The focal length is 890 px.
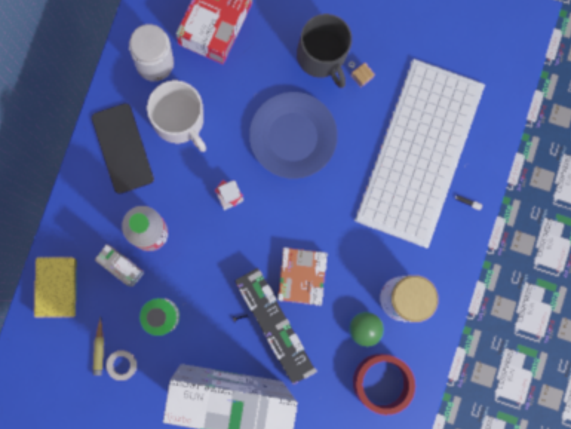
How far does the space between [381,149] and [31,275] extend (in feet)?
2.09

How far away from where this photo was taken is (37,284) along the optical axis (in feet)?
4.82

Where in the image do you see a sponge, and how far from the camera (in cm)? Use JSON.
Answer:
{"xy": [55, 287], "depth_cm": 147.0}

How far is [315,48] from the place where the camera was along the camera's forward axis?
156.9cm

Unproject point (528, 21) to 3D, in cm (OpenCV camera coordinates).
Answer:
(42.7, -34.0, 160.4)

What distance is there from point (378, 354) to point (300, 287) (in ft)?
0.57

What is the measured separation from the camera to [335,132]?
1.54 m

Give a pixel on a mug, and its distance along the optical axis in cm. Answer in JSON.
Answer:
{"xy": [177, 113], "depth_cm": 154.1}

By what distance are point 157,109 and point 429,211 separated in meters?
0.50

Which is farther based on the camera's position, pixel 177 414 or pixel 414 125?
pixel 414 125

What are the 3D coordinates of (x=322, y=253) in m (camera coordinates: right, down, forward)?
(0.062, 0.064, 1.510)

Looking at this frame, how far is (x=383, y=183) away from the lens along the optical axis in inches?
60.67

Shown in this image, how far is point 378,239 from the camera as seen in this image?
60.97 inches

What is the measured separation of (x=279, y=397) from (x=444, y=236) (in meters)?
0.47

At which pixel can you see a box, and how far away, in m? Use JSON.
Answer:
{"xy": [230, 404], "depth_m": 1.210}

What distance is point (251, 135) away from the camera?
1.53 metres

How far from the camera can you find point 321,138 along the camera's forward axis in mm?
1551

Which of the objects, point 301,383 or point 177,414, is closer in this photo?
point 177,414

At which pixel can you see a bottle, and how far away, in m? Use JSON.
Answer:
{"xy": [144, 229], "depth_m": 1.330}

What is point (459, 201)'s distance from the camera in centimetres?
155.7
